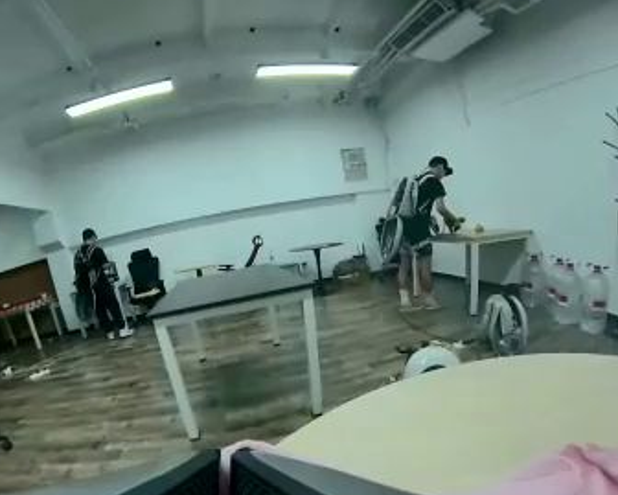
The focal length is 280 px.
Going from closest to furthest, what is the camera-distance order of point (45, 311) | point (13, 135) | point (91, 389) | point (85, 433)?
1. point (85, 433)
2. point (91, 389)
3. point (13, 135)
4. point (45, 311)

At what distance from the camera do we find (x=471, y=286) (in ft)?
8.80

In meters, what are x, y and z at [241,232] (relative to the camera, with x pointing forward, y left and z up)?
(4.399, 1.047, 0.256)

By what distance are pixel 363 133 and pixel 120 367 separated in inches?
198.12

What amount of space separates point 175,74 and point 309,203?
8.873ft

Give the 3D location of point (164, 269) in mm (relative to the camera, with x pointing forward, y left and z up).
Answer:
(4024, 2264, -283)

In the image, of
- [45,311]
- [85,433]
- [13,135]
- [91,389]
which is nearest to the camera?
[85,433]

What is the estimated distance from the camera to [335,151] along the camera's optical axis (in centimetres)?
481.2

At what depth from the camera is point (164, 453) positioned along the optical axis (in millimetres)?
1034

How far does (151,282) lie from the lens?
3767 millimetres

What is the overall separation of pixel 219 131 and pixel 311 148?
148.1 centimetres

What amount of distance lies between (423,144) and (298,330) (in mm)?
3333

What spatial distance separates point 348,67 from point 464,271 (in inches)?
116.86

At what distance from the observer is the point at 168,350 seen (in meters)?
1.11

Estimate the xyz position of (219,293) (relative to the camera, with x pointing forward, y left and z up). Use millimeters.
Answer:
(1339, 444, -223)

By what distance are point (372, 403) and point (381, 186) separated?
196.92 inches

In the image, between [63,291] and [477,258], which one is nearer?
[477,258]

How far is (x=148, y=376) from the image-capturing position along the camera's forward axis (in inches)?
75.03

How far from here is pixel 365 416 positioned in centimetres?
35.1

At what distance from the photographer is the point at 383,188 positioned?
5.08 metres

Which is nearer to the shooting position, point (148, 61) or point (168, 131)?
point (148, 61)

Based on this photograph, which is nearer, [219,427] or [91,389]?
[219,427]

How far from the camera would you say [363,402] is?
1.265 feet
